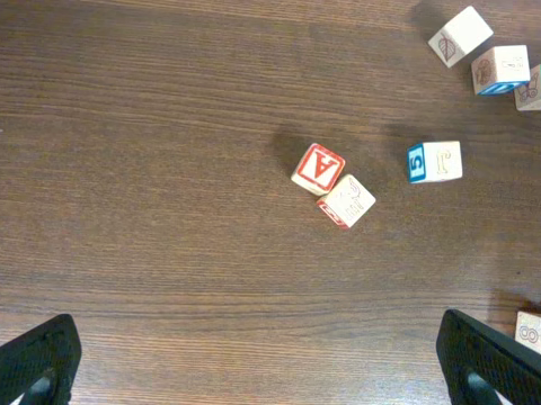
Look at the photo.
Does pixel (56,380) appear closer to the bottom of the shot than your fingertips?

yes

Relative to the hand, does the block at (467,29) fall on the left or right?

right

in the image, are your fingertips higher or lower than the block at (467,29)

lower

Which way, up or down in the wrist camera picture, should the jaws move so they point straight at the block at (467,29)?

up

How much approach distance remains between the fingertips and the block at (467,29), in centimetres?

26.5

